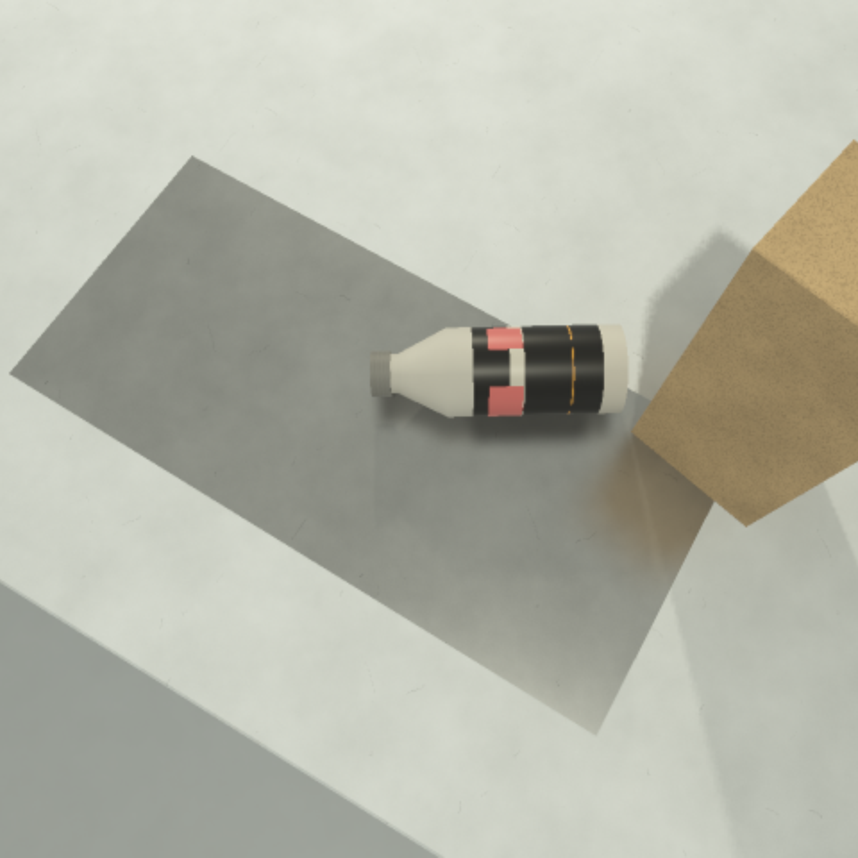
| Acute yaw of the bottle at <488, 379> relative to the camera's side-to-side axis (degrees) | 1 |
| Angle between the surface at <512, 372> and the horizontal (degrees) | 25 |
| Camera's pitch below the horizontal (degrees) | 71 |
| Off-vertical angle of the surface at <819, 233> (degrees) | 90 |
